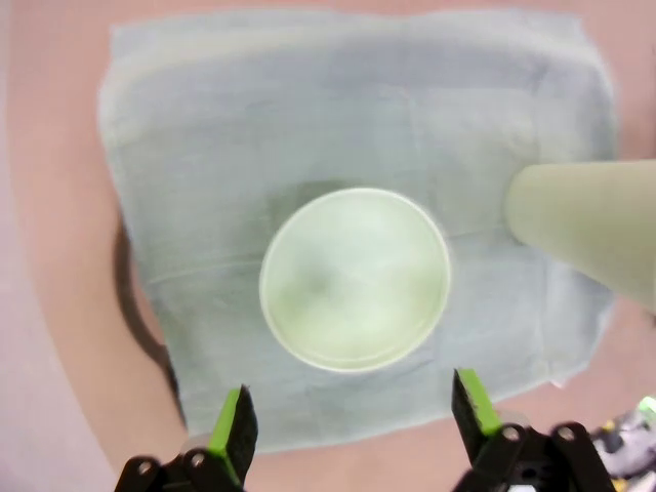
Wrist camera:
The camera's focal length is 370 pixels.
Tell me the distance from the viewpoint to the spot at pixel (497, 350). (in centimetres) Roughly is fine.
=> It's roughly 33cm from the lens.
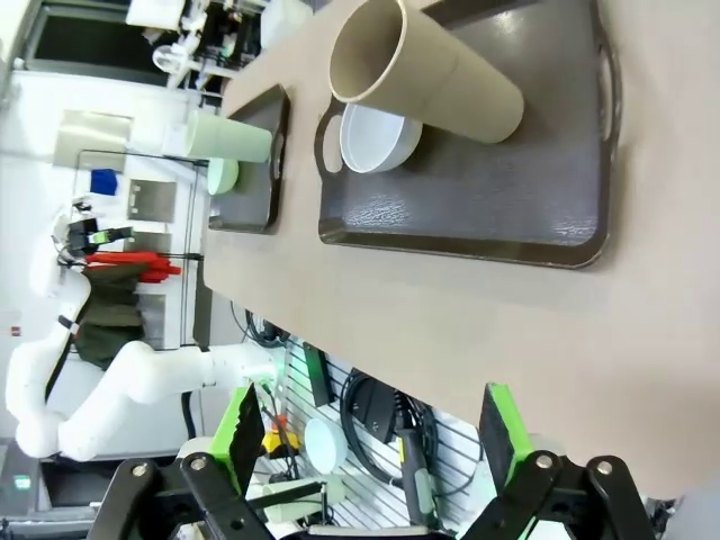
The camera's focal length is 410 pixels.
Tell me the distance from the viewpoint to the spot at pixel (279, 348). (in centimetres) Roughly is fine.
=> It's roughly 99cm from the lens.
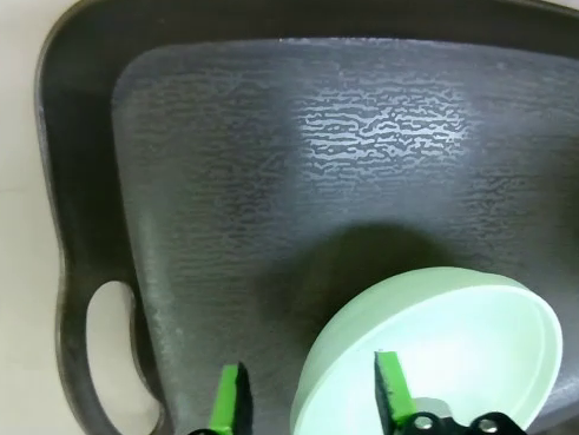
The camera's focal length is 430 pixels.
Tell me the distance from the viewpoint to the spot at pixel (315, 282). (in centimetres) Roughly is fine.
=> It's roughly 19cm from the lens.
